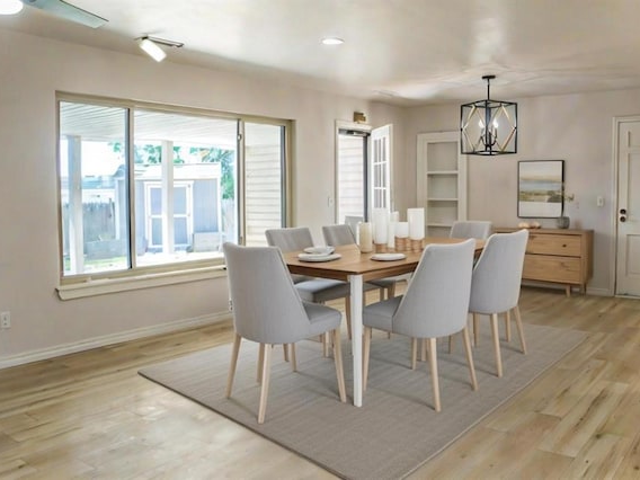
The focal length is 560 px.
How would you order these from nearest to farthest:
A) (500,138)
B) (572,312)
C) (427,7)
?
(427,7), (572,312), (500,138)

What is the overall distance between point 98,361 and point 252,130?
8.85 ft

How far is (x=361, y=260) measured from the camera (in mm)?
3389

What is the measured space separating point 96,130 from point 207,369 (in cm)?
214

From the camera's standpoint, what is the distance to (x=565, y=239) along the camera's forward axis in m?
6.12

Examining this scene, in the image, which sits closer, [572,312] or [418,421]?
[418,421]

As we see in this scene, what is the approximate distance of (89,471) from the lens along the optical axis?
8.02ft

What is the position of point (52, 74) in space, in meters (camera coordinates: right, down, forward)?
(-1.93, -1.19, 4.08)

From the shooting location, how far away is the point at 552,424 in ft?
9.29

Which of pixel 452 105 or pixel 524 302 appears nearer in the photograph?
pixel 524 302

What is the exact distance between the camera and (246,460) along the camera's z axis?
99.0 inches

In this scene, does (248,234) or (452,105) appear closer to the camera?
(248,234)

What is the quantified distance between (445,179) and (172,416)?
5.48 metres

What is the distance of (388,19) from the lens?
3.52 m

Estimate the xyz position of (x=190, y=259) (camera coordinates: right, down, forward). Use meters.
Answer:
(-1.20, 0.18, 5.22)

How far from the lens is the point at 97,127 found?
4.49 m

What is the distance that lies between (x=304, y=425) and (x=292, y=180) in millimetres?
3470

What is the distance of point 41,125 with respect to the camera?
4045 mm

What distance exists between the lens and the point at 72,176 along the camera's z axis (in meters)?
4.37

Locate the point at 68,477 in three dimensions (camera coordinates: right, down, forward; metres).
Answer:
(-1.07, 1.01, 2.40)

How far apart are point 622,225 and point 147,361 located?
5205 millimetres

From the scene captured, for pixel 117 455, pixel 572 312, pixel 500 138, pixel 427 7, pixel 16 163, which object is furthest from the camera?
pixel 500 138

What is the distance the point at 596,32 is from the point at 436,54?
3.83ft
